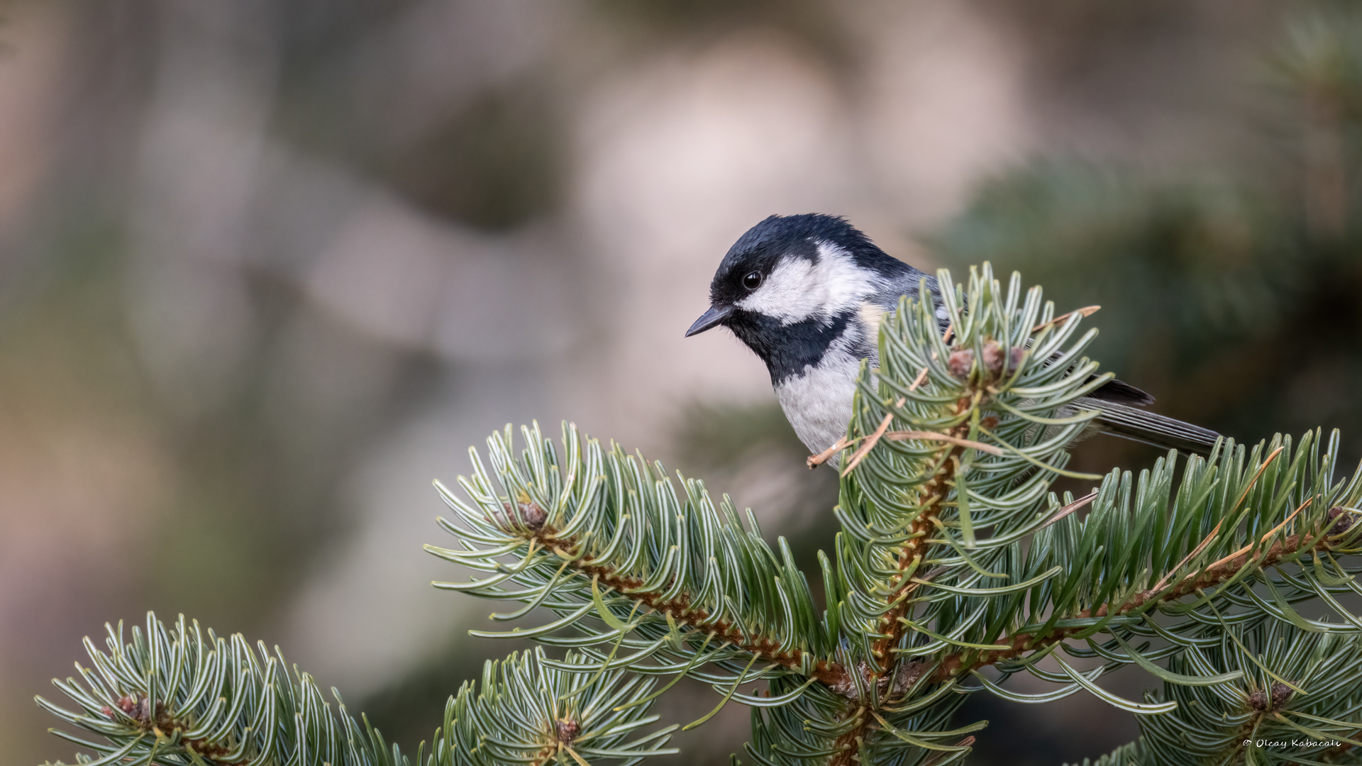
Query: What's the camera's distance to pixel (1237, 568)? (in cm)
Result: 10.9 centimetres
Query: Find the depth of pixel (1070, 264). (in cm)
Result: 19.4 centimetres
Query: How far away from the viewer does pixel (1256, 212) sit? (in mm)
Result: 184 millimetres
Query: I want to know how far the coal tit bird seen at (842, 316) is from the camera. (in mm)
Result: 187 millimetres
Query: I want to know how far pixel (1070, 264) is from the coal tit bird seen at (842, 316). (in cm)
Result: 4.2 centimetres
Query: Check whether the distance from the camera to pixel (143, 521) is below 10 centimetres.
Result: No
